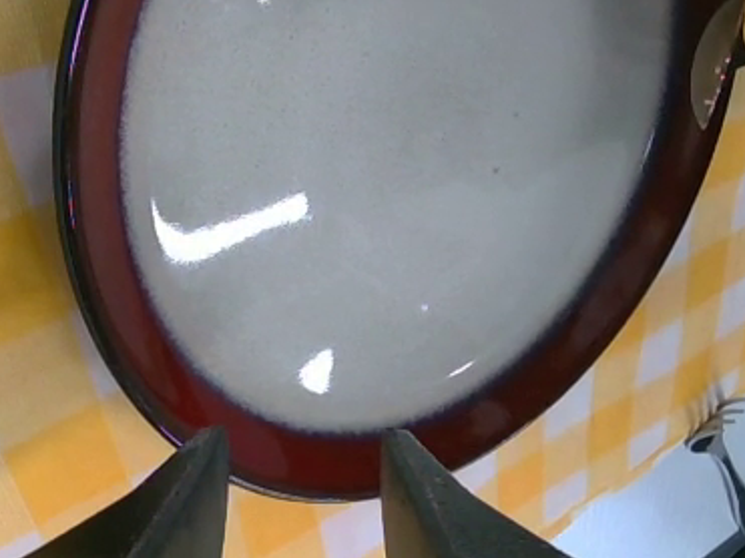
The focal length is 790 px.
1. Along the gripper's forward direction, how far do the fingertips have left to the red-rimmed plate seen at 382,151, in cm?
8 centimetres.
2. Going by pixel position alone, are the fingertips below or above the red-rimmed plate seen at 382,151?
Below.
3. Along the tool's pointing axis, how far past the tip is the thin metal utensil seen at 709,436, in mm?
125 millimetres.
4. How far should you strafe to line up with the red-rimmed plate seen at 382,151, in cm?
Right 2 centimetres.
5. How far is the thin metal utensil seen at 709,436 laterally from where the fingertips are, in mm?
Right 192 millimetres.
